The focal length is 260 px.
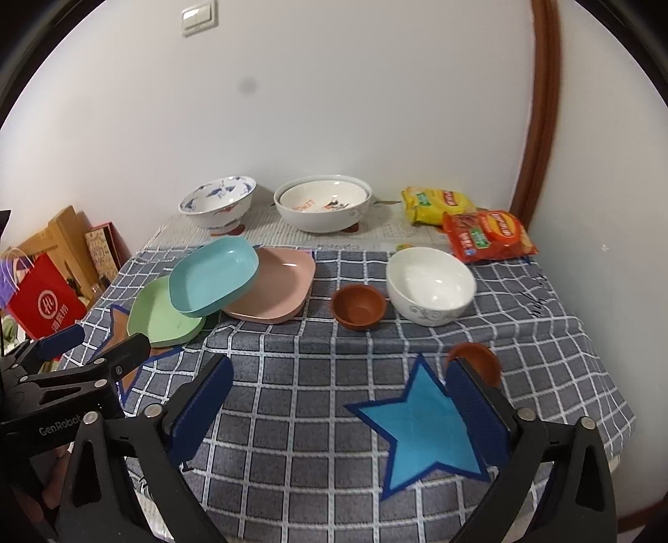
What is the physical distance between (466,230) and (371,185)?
271 mm

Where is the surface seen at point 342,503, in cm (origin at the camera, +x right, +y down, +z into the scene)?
(0.4, 20.4, 17.6)

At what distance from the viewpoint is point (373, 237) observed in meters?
0.486

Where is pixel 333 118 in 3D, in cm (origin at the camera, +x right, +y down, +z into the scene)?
(-1.2, -36.3, 47.9)

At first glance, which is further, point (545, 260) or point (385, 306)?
point (545, 260)

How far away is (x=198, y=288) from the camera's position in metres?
0.353

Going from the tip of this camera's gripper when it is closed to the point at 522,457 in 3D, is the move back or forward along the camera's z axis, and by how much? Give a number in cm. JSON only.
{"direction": "back", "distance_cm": 8.4}

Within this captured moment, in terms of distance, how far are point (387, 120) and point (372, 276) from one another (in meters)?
0.363

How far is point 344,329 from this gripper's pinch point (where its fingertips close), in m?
0.202

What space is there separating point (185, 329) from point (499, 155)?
770 millimetres

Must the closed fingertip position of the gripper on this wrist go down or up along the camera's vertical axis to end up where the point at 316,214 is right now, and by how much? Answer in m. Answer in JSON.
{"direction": "up", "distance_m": 0.154}

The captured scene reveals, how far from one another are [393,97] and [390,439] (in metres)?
0.607

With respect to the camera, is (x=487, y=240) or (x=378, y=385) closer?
(x=378, y=385)

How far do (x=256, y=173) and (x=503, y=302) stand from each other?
1.921 ft

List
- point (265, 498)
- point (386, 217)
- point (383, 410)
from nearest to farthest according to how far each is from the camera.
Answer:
point (265, 498)
point (383, 410)
point (386, 217)

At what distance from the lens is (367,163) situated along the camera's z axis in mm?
549

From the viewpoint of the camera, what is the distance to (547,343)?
286 mm

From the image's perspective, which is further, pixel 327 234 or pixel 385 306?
pixel 327 234

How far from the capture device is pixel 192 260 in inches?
14.59

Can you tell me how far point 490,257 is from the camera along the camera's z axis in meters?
0.398

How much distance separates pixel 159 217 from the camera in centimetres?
61.2

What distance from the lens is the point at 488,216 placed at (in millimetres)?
424

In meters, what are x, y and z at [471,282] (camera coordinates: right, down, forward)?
(0.177, -0.003, 0.313)

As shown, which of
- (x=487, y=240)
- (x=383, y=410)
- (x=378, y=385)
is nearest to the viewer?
(x=383, y=410)

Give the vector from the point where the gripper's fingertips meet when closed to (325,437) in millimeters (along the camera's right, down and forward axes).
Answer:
(-14, 119, 99)

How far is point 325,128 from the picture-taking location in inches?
19.43

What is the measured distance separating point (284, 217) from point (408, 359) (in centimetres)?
33.1
